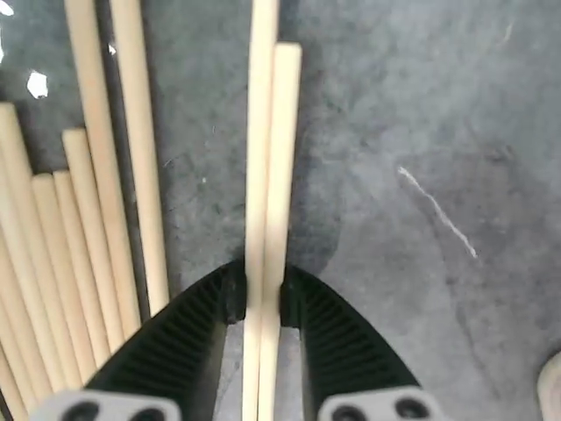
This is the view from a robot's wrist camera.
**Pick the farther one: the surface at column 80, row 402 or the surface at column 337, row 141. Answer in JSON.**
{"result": "surface at column 337, row 141"}

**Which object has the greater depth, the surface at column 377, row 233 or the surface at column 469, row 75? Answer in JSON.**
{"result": "surface at column 377, row 233"}

